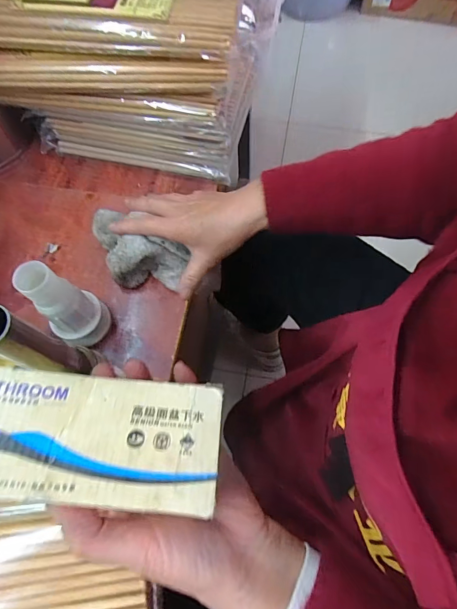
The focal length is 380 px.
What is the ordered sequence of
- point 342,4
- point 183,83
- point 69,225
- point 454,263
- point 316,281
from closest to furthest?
point 454,263 < point 183,83 < point 69,225 < point 316,281 < point 342,4

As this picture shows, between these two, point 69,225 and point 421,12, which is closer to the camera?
point 69,225

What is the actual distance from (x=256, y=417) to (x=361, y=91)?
164.3 centimetres

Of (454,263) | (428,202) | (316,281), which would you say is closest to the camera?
(454,263)

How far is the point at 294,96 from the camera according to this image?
1.595m

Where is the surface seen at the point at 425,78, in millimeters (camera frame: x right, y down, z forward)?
(838, -963, 1593)

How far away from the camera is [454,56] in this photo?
4.900ft

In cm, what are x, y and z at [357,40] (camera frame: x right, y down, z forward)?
(51.7, -105.7, 149.7)

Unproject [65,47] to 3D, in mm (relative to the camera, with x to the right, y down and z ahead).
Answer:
(-168, -266, 393)

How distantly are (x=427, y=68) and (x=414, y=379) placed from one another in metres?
1.832

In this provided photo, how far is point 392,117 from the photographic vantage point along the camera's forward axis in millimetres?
1743

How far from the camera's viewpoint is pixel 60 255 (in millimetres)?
477

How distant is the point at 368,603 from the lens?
230 mm

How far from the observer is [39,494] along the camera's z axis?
183 mm

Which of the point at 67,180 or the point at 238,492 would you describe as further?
the point at 67,180

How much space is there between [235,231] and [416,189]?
17.3 cm

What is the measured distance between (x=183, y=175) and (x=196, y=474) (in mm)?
413

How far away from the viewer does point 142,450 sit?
0.196 m

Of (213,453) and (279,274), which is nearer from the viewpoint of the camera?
(213,453)

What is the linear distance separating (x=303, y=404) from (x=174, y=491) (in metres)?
0.381

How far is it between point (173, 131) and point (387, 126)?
1683 millimetres

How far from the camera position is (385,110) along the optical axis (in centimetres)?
174.1

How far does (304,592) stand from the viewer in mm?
222
